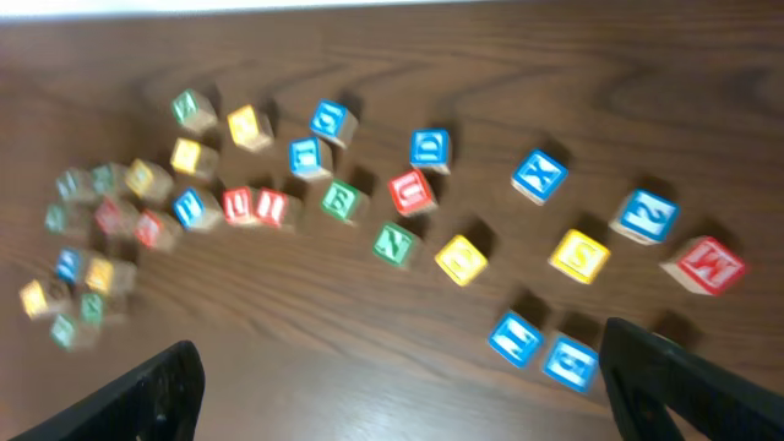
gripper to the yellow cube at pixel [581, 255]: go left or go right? right
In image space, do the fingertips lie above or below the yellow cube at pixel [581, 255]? below
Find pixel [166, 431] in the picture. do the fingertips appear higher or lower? higher
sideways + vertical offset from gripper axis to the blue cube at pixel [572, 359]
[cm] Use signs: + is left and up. (-13.2, -13.9)
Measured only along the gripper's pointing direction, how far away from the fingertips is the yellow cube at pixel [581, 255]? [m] 0.184
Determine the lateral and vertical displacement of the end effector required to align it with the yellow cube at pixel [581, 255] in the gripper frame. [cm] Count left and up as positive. (-14.2, -7.5)
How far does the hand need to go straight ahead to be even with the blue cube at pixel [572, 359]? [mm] 145
